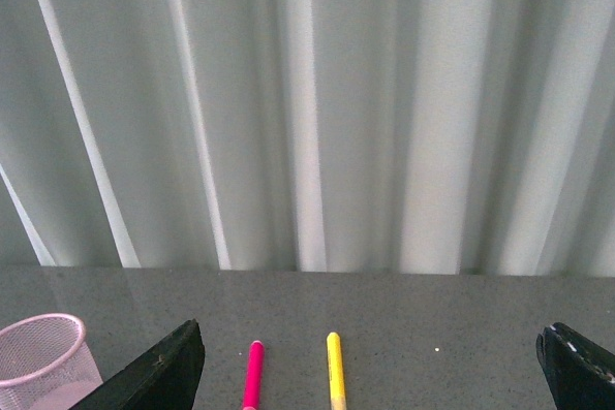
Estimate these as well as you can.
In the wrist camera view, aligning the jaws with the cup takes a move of 239 mm left and 188 mm down.
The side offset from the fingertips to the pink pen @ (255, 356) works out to 97 mm left.
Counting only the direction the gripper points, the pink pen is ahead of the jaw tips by 270 mm.
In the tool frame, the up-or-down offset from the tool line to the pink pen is 284 mm down.
